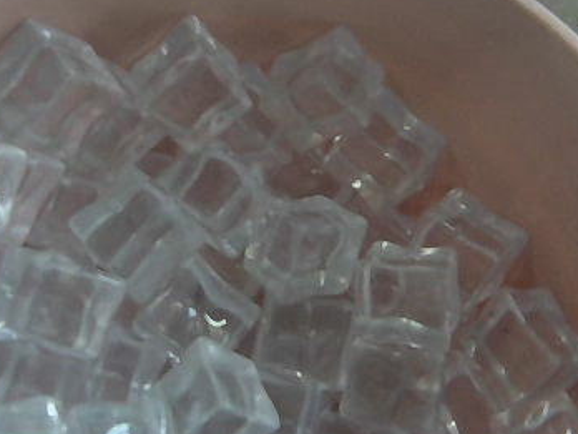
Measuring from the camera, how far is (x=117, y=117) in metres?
0.176

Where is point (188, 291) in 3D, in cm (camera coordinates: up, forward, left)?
(-1.8, 18.5, 2.4)

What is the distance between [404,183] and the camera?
0.202 meters

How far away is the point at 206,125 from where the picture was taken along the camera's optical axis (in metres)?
0.184

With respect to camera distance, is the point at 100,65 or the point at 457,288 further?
the point at 457,288

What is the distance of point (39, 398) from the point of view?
0.167 m

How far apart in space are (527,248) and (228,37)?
0.317 ft

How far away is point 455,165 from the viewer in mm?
211

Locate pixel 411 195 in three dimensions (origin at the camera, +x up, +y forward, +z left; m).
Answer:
(0.006, 0.207, -0.032)

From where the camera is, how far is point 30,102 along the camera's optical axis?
16.5cm

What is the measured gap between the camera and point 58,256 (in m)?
0.174

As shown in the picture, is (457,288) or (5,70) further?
(457,288)

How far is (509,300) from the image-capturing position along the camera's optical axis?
199 millimetres

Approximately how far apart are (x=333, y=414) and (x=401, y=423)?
0.056 feet

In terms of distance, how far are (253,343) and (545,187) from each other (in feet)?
0.273

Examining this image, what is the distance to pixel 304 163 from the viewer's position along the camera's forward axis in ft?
0.644

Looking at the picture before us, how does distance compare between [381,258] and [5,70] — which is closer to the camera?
[5,70]

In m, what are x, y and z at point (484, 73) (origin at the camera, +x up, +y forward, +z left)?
(0.035, 0.187, -0.047)

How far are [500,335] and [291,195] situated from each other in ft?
0.208

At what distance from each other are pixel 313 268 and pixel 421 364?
37 millimetres

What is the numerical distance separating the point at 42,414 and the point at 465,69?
0.126 meters
